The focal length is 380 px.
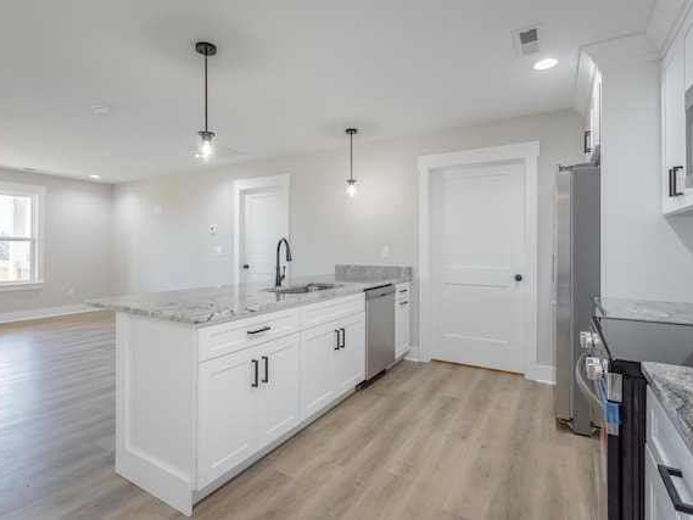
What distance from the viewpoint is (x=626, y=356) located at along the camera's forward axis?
1151 mm

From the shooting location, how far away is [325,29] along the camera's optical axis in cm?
215

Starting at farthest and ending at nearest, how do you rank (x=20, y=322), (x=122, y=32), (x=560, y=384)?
(x=20, y=322) > (x=560, y=384) > (x=122, y=32)

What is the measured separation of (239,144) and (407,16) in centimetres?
281

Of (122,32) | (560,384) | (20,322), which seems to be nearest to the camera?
(122,32)

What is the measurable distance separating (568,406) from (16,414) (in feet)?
12.6

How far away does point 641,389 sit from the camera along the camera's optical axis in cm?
108

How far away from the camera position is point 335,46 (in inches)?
91.4

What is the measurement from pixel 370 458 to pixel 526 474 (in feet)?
2.74

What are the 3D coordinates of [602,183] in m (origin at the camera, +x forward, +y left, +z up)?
(2.30, -1.53, 0.46)

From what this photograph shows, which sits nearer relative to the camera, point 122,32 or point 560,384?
point 122,32

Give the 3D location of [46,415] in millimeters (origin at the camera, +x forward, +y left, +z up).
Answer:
(2616, 2133, -1110)

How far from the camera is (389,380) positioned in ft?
11.3

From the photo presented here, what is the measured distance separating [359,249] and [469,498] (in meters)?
2.86

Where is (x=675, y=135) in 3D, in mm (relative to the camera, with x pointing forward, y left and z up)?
(1947, -1652, 624)

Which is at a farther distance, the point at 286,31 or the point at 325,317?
the point at 325,317

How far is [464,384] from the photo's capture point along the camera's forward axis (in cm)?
336

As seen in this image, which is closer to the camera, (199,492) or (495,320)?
(199,492)

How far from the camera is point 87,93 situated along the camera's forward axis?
2.93 meters

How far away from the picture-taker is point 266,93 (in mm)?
2995

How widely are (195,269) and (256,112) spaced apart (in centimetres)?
328

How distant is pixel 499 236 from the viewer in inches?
146

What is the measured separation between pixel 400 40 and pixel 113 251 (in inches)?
268
